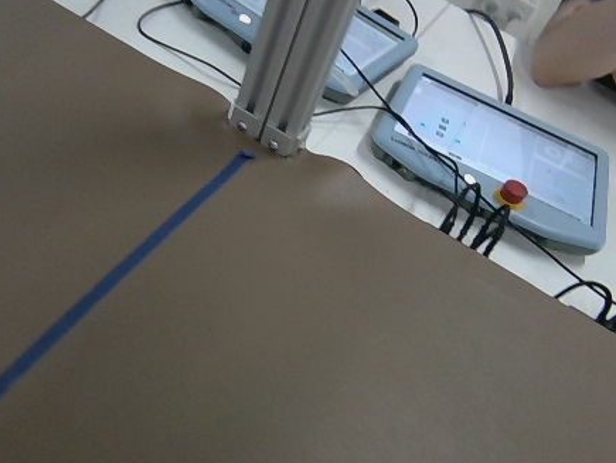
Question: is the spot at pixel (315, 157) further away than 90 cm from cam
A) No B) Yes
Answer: A

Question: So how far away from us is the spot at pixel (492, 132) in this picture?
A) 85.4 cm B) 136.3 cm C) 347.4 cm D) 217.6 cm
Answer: A

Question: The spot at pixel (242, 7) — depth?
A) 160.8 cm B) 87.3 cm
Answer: B

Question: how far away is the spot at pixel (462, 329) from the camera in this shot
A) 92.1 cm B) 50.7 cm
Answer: B

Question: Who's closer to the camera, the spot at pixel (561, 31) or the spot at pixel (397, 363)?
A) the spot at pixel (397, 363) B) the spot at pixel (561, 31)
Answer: A

